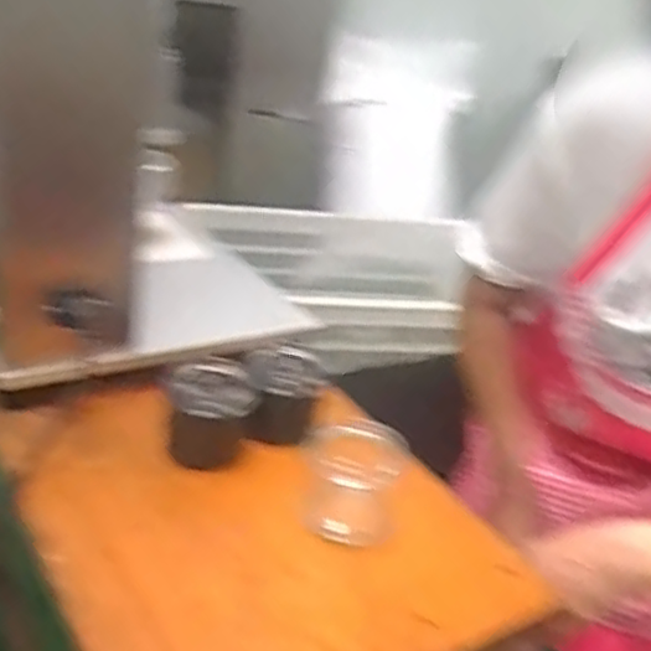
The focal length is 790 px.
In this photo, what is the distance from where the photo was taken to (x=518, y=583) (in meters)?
0.533

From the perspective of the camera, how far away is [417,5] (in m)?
1.908

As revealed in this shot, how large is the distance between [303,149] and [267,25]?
0.311 metres

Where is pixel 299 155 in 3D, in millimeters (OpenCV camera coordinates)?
(-65, -409, 1918)

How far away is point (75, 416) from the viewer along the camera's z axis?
1.984 feet

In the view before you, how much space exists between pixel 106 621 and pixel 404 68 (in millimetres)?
1748

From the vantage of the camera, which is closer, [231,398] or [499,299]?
[231,398]

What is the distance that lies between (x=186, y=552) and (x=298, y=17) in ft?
4.820

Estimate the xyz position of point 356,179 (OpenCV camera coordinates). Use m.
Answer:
(0.077, -0.377, 2.057)

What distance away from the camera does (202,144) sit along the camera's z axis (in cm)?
181.9

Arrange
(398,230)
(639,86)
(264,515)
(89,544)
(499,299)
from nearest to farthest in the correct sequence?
(89,544) < (264,515) < (639,86) < (499,299) < (398,230)

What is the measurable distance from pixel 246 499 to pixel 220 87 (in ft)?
4.423

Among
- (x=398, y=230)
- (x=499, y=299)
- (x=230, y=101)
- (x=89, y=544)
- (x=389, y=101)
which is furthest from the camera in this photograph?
(x=389, y=101)

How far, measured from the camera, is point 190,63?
1671 mm

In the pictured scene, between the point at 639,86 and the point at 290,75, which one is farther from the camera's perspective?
the point at 290,75

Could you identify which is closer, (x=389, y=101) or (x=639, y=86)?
(x=639, y=86)

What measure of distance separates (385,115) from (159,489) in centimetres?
160.4

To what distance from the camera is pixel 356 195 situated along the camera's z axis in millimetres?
2081

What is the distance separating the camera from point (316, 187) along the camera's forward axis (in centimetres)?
200.1

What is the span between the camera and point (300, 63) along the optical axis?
1794 millimetres

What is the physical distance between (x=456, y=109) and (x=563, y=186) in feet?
4.685

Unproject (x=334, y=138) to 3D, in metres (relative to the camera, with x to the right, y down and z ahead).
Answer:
(0.019, -0.456, 1.945)

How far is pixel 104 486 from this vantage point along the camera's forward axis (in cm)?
55.5
